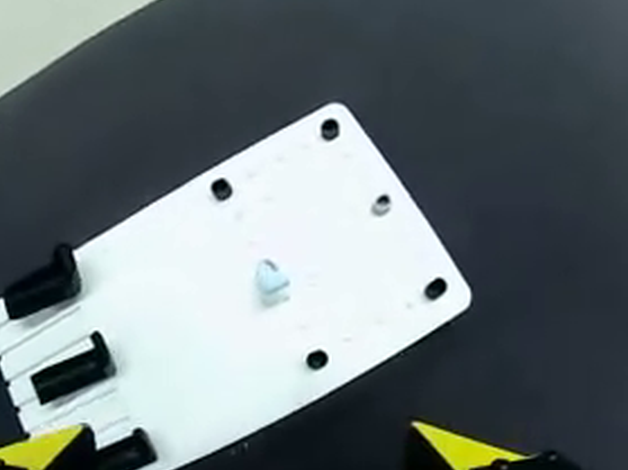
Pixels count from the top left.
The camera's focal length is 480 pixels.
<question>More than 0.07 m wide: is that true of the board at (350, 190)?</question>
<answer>Yes</answer>
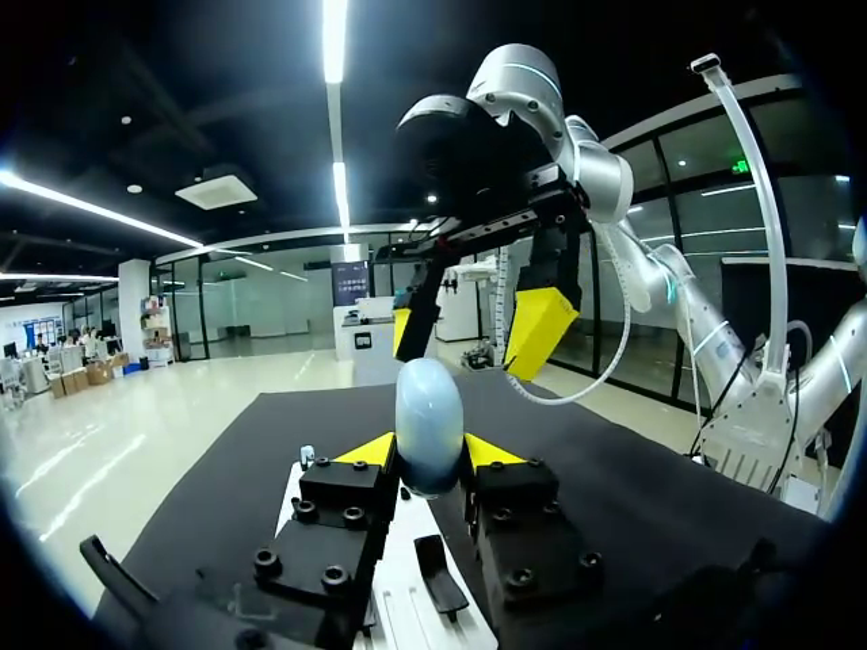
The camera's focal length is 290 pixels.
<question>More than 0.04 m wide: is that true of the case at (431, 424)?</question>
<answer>No</answer>
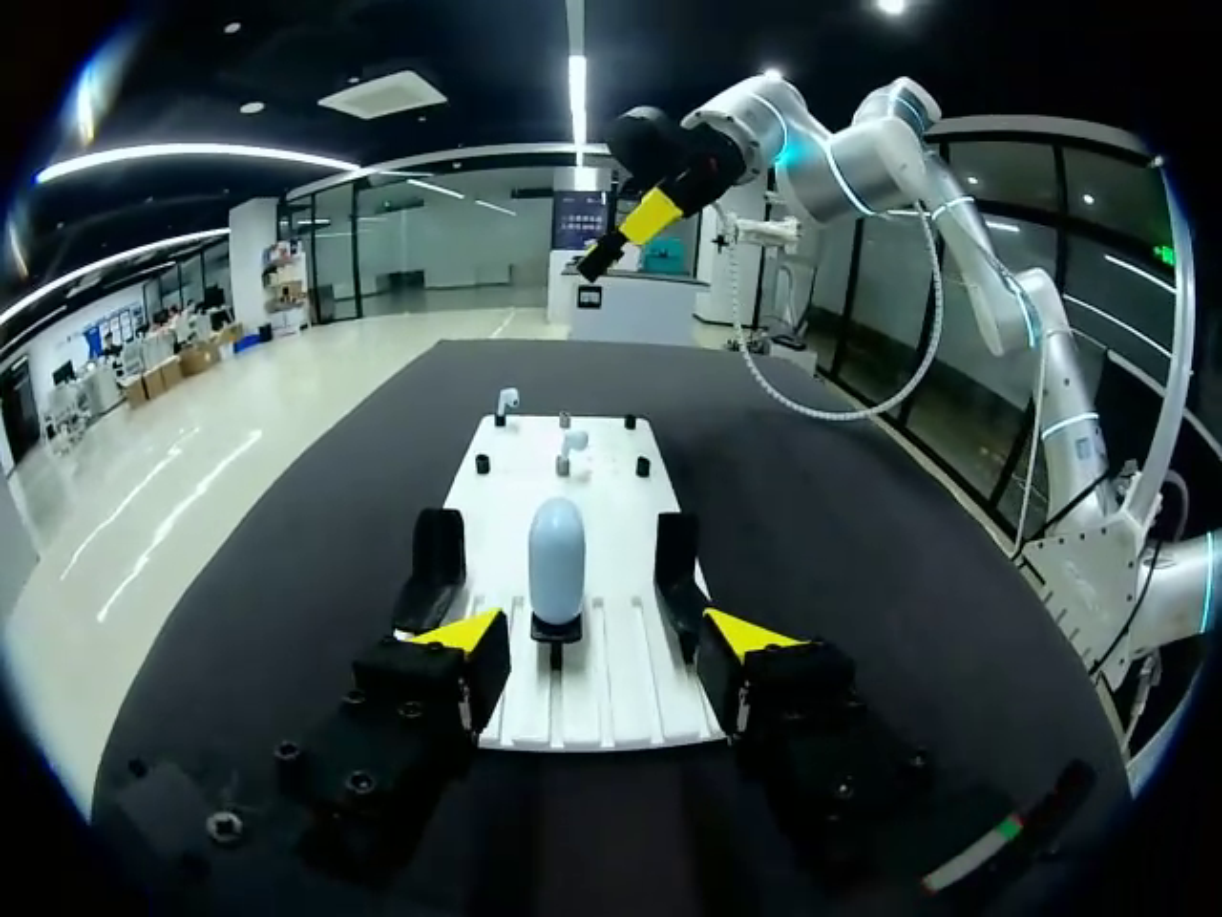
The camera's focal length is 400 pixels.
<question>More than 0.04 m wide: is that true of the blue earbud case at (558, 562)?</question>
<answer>No</answer>
